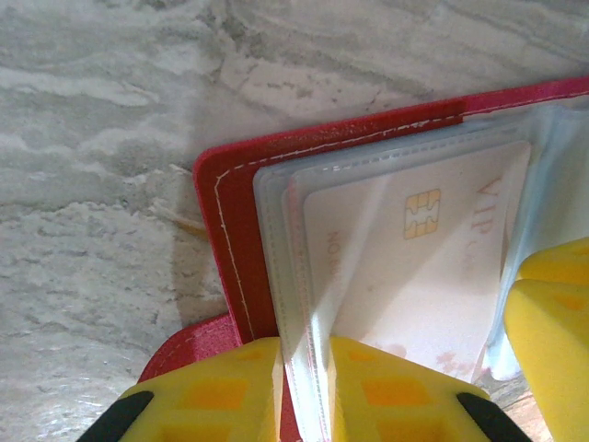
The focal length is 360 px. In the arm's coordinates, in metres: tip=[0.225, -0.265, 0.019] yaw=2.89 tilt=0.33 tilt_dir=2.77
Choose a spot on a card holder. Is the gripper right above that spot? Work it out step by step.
Card holder: pixel (379, 260)
Going straight down, the gripper lands at: (304, 357)
Gap right in the image ≈ 0.018 m
Gap up in the image ≈ 0.027 m
Image right, in the arm's axes = (cos(yaw), sin(yaw)) = (cos(2.89), sin(2.89)) = (-0.969, 0.249)
Image up, in the arm's axes = (-sin(yaw), cos(yaw)) = (-0.249, -0.969)
Move = gap right × image right + gap up × image up = 0.018 × (-0.969, 0.249) + 0.027 × (-0.249, -0.969) = (-0.024, -0.022) m
Goal = tip + move = (0.225, -0.265) + (-0.024, -0.022) = (0.201, -0.287) m
Distance to move = √((-0.024)² + (-0.022)²) = 0.033 m
Lined up (within 0.02 m)? 0.033 ≥ 0.02, so no
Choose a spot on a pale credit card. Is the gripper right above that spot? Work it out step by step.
Pale credit card: pixel (406, 244)
Going straight down, the gripper lands at: (304, 357)
Gap right in the image ≈ 0.024 m
Gap up in the image ≈ 0.030 m
Image right, in the arm's axes = (cos(yaw), sin(yaw)) = (cos(2.89), sin(2.89)) = (-0.969, 0.249)
Image up, in the arm's axes = (-sin(yaw), cos(yaw)) = (-0.249, -0.969)
Move = gap right × image right + gap up × image up = 0.024 × (-0.969, 0.249) + 0.030 × (-0.249, -0.969) = (-0.031, -0.023) m
Goal = tip + move = (0.225, -0.265) + (-0.031, -0.023) = (0.194, -0.288) m
Distance to move = √((-0.031)² + (-0.023)²) = 0.039 m
Lined up (within 0.02 m)? 0.039 ≥ 0.02, so no
